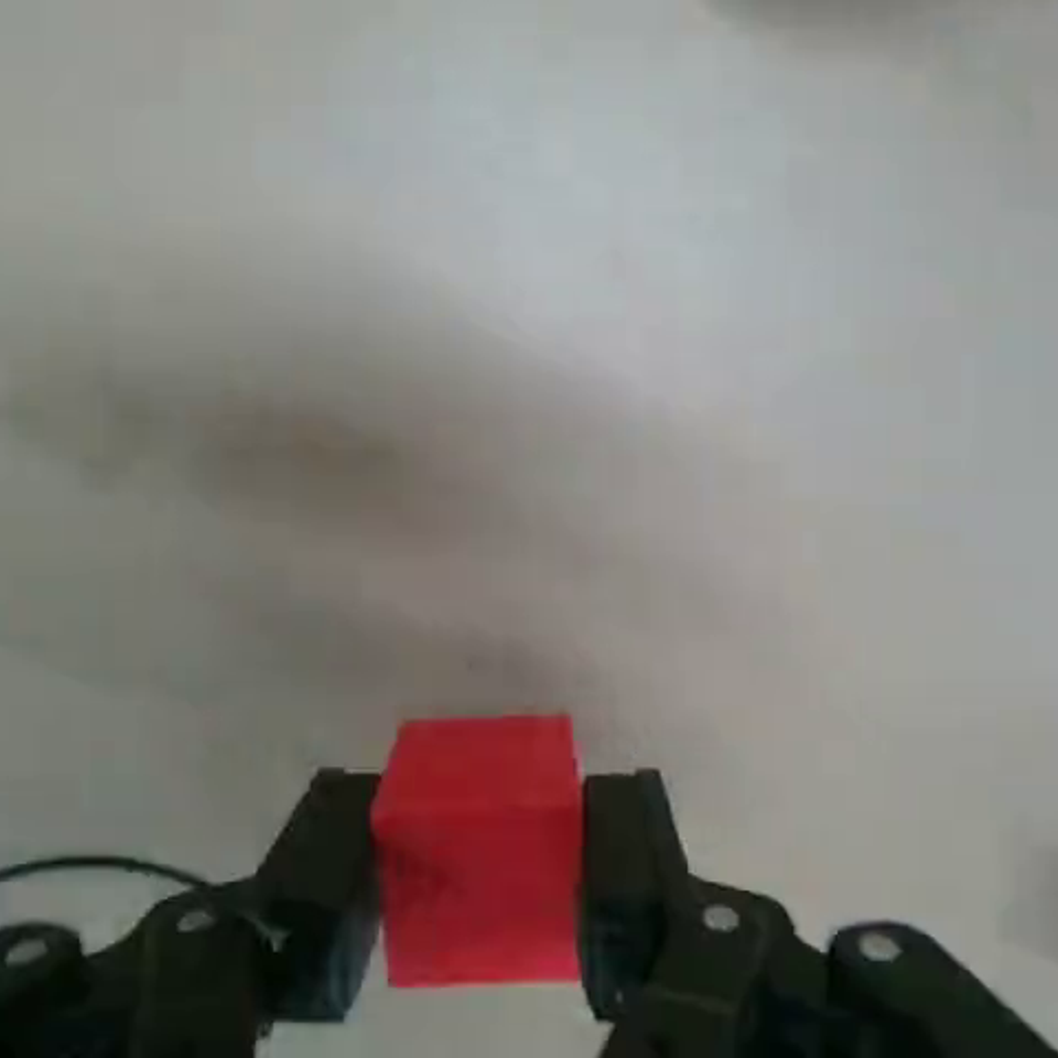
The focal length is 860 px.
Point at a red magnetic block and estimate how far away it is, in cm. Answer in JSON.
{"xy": [477, 810], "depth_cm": 12.4}
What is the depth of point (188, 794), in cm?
22.0
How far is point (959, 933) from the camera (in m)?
0.25
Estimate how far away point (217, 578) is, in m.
0.20
